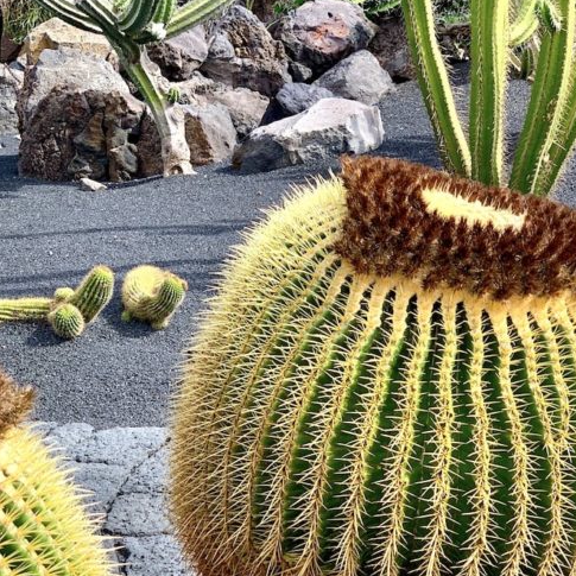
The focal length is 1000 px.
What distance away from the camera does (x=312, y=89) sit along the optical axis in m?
9.07

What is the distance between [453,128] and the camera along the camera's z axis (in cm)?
359

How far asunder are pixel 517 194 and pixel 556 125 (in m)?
1.81

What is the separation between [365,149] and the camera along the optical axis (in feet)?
25.3

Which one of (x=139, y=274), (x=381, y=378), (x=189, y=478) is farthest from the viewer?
(x=139, y=274)

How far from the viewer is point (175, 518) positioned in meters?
2.08

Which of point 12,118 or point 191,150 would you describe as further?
point 12,118

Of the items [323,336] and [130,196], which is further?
[130,196]

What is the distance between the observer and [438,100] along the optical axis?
355 centimetres

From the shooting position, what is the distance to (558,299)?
5.71 ft

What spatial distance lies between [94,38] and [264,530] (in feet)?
35.6

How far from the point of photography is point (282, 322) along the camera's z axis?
71.5 inches

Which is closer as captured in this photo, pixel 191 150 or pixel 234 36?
pixel 191 150

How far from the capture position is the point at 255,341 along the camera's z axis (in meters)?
1.87

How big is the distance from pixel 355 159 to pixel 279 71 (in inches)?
332

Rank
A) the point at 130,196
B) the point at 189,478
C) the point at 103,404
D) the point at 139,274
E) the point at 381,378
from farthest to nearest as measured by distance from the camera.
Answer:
the point at 130,196 → the point at 139,274 → the point at 103,404 → the point at 189,478 → the point at 381,378

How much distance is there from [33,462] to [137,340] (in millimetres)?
3496

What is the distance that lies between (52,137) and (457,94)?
343 centimetres

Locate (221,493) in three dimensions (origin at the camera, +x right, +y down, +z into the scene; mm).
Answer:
(-125, 387, 1866)

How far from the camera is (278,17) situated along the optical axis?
1342 centimetres

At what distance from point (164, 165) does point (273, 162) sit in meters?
0.87

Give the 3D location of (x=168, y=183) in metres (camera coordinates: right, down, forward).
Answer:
(-0.91, -0.79, 7.58)

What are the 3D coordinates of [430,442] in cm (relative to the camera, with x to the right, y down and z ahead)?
(23, 25, 164)
